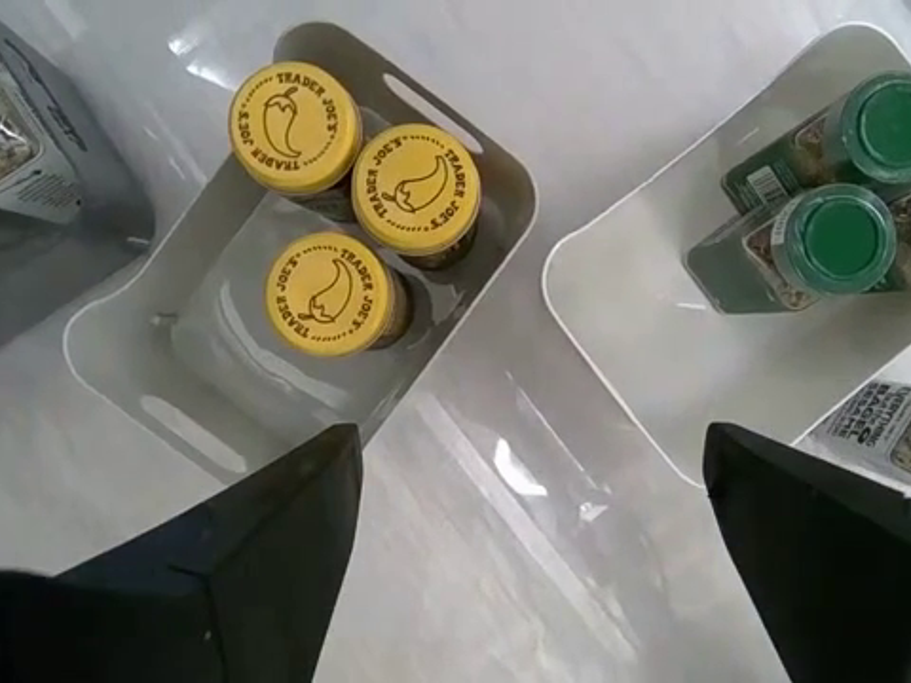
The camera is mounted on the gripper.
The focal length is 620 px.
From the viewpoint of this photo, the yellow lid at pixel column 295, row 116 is 237 millimeters away.
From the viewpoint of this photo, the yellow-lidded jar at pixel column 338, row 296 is 240 millimeters away.
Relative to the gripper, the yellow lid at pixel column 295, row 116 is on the left.
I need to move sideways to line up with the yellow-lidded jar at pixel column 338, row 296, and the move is 66 millimeters to the left.
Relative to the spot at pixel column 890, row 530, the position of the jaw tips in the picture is higher.
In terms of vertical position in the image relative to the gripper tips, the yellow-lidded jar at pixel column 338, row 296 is further up.
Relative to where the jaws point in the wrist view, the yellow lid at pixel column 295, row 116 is 54 millimeters up.
